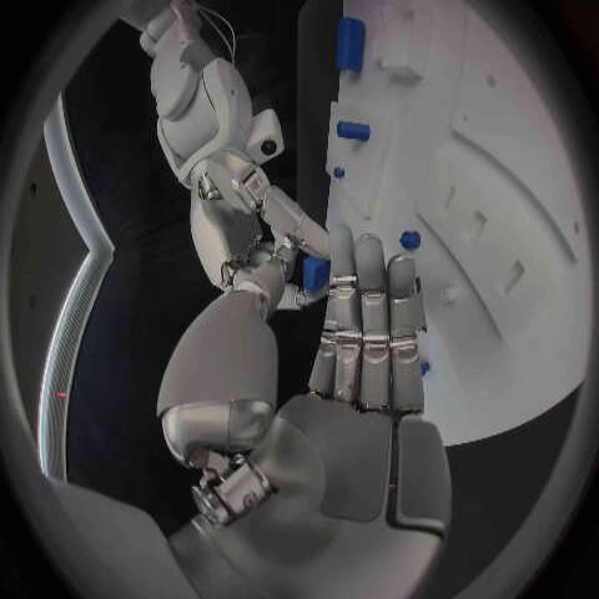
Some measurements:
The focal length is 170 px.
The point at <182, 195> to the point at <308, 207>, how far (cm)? 113.8
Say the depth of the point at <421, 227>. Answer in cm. 13.0
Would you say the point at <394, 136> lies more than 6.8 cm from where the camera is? Yes.
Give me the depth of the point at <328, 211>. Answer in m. 0.344
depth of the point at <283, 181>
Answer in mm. 1232
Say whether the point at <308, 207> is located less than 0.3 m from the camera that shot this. No.
